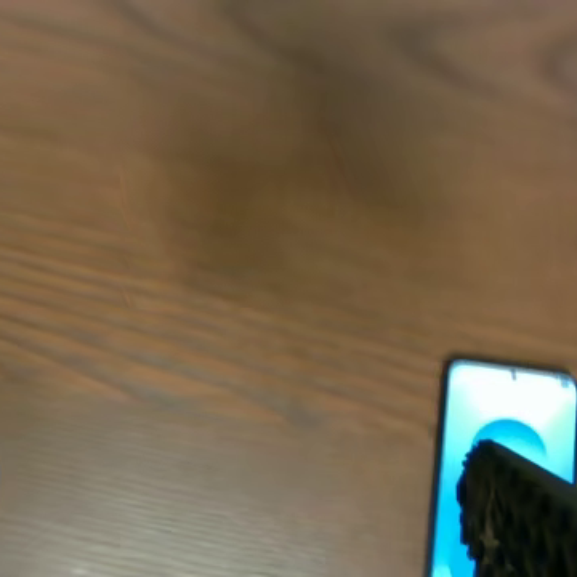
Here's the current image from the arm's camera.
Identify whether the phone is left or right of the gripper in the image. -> Right.
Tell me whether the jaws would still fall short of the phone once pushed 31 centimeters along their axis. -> No.
